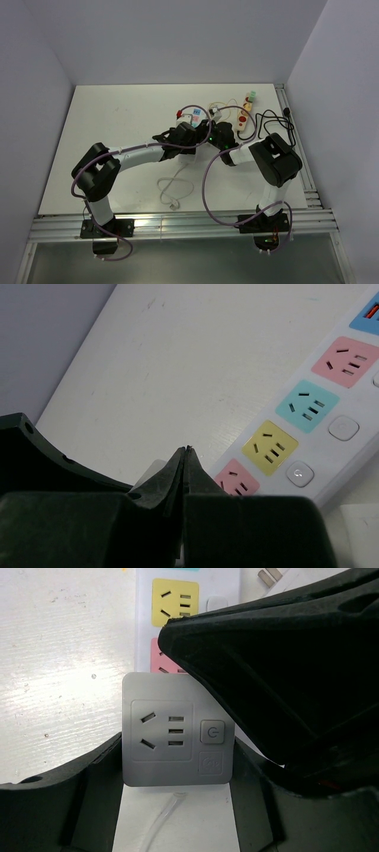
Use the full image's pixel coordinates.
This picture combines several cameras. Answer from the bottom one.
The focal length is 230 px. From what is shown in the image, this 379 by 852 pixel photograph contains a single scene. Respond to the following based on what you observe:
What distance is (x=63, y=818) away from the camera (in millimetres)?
69

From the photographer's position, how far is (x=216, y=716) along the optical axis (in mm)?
122

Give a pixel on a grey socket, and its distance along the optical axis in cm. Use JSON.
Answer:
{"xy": [175, 737], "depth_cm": 11.9}

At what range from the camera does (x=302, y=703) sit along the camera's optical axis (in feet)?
0.278

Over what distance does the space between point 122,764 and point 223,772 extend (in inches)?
2.08

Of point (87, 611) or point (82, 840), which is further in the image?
point (87, 611)

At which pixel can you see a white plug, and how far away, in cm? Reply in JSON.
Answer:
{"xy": [286, 581], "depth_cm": 17.8}

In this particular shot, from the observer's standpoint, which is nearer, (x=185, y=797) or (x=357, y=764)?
(x=357, y=764)

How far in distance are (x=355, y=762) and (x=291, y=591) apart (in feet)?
0.210

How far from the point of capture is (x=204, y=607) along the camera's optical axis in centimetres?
17.1

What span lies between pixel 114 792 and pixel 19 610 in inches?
6.55

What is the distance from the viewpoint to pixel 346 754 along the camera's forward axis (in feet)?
0.243

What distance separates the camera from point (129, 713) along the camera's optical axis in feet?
0.379

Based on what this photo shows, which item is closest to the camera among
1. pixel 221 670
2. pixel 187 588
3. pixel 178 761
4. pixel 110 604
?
pixel 221 670

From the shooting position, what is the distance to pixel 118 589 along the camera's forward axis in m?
0.189

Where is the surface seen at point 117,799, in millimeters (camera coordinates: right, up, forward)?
(-37, -46, 120)

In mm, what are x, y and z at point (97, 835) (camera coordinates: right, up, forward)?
(-38, -51, 95)

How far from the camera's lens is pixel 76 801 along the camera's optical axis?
0.078 metres

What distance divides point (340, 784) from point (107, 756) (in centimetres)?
9.4
